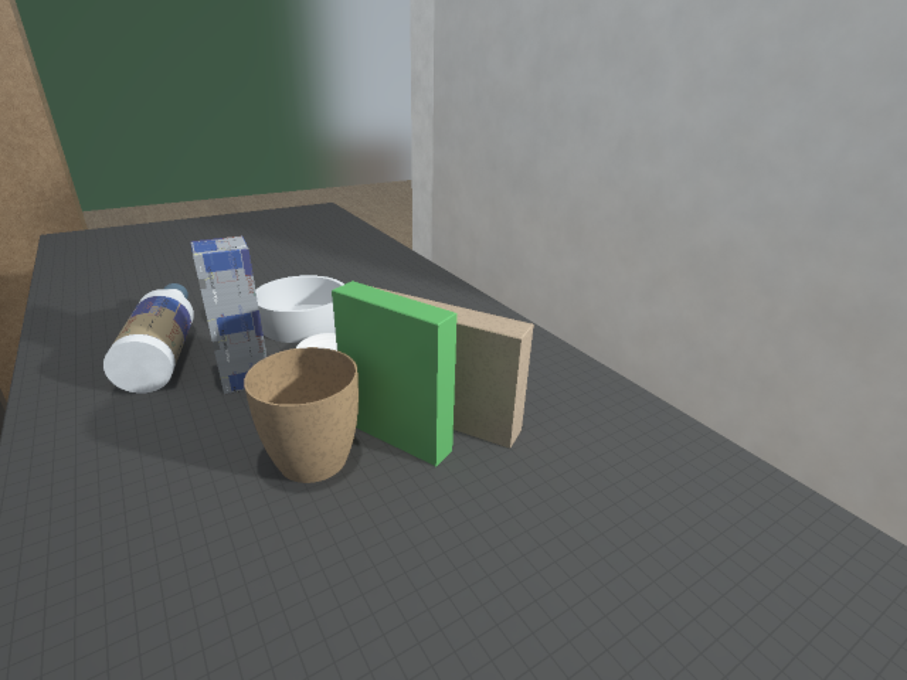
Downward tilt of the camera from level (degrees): 29
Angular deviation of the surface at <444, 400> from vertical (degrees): 0
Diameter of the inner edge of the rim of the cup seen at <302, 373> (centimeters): 8.3
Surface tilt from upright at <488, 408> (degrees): 0
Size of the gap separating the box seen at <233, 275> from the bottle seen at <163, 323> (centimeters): 3.8
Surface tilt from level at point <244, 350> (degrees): 90
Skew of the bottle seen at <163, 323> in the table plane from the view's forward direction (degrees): 16
